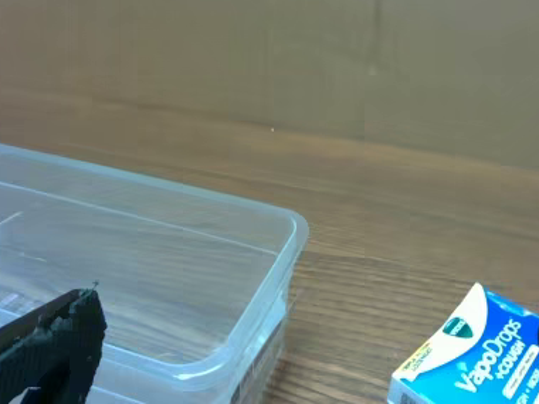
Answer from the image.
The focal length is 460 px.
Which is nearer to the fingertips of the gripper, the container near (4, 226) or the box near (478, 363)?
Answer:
The box is nearest.
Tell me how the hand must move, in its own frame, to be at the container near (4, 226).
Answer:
Move 26.0 cm to the left, 14.7 cm down and 24.5 cm forward.
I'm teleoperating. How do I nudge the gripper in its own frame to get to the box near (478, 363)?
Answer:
The fingertips will meet the box near (478, 363) after a gripper-frame move of 9.8 cm to the right, 16.2 cm down and 12.5 cm forward.
